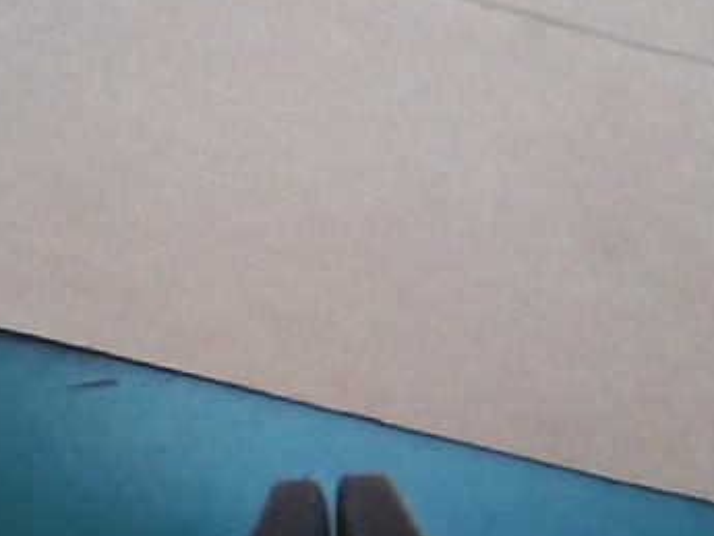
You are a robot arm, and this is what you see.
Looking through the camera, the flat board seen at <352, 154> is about 8.8 in away.
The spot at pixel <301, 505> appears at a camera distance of 4.2 in.
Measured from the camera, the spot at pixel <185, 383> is 8.1 in away.
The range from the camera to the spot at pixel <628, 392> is 8.7 in.
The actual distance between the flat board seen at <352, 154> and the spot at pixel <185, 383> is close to 2.4 in.
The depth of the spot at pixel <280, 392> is 8.2 in.
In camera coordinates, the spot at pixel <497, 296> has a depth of 8.7 in.
